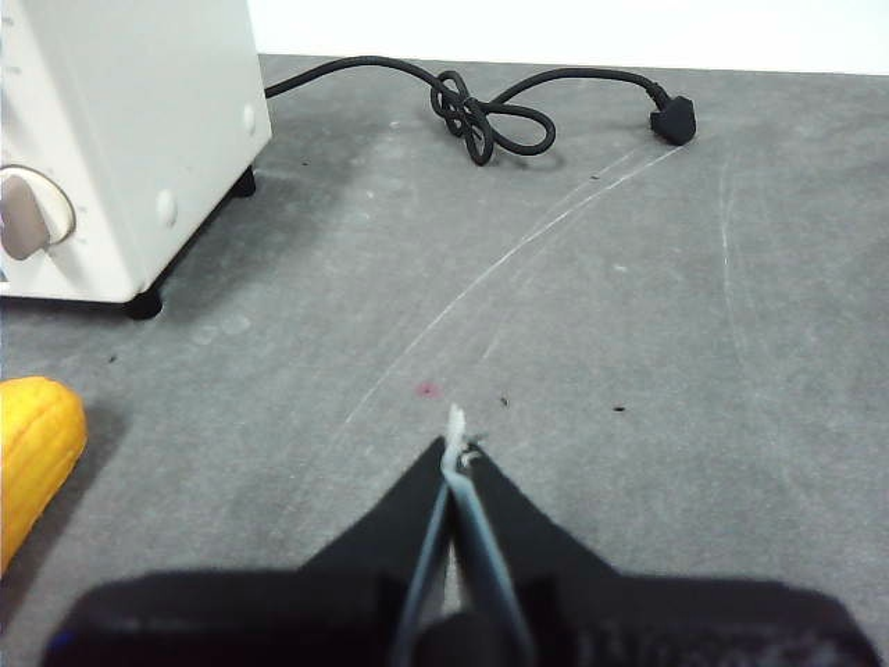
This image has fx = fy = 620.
Question: How far across, left or right, is the corn from the jaws, in cm?
Answer: Left: 15.5 centimeters

Question: Estimate the distance between the camera and the corn. (Unit: cm)
Answer: About 23.7 centimeters

